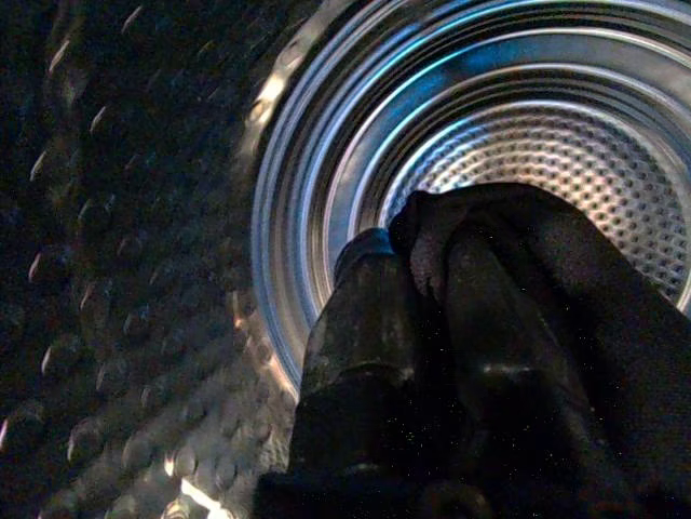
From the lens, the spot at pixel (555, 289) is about 0.084 m away.
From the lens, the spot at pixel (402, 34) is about 0.411 m away.
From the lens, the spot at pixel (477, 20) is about 0.401 m away.
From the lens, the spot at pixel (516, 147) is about 0.458 m away.
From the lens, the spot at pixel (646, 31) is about 0.376 m away.
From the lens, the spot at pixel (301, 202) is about 0.476 m away.
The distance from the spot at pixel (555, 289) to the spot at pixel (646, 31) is 0.419 m.
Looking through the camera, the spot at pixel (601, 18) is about 0.381 m away.
